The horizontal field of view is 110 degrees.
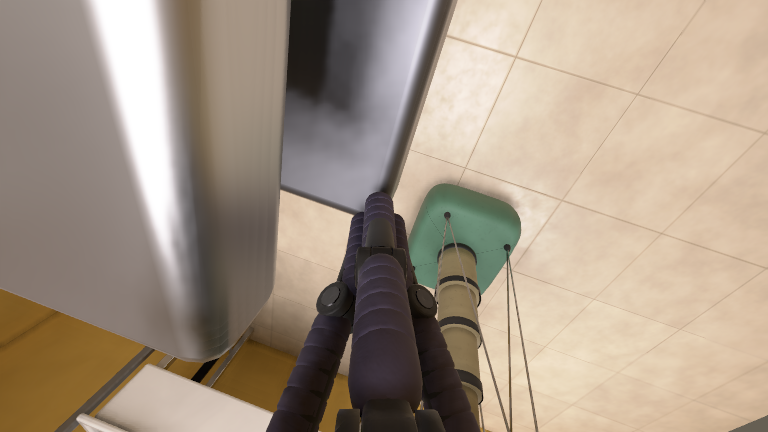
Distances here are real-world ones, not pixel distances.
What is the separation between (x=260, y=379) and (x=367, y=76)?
2.630 meters

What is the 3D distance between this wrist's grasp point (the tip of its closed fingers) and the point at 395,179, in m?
0.026

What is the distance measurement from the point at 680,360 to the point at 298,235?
7.448 ft

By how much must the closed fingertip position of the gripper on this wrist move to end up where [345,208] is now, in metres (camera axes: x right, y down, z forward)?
(-0.018, -0.010, 0.015)

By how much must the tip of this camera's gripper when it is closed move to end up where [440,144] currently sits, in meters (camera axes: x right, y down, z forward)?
(0.254, -0.324, 1.076)

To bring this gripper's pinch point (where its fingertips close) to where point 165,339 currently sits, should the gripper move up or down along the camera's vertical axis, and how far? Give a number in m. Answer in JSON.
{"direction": "down", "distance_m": 0.020}

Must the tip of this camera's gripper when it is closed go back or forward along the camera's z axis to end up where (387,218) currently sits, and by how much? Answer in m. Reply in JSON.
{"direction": "back", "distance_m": 0.018}

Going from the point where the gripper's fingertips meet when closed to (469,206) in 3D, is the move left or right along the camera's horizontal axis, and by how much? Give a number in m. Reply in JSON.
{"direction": "right", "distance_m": 0.363}

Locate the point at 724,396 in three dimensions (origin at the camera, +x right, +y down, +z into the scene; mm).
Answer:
(1950, 1034, 1552)

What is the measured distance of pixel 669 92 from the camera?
3.114ft

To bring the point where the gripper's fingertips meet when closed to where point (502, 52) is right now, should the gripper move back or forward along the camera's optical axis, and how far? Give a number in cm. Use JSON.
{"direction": "forward", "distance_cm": 86.6}

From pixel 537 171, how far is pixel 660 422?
201.1 centimetres

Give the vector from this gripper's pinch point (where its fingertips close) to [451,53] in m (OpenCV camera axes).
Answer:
(0.260, -0.624, 0.901)

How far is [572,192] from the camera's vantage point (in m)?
1.185

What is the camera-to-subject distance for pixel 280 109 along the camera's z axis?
50 millimetres

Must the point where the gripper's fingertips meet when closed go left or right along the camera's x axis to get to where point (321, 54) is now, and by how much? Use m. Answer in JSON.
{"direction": "left", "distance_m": 0.023}

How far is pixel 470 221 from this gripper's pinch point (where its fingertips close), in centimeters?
107.5

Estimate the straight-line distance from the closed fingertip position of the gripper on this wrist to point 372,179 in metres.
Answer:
0.024

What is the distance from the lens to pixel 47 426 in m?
1.654

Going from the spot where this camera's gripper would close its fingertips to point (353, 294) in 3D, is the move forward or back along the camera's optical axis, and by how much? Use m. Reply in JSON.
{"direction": "back", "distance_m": 0.030}
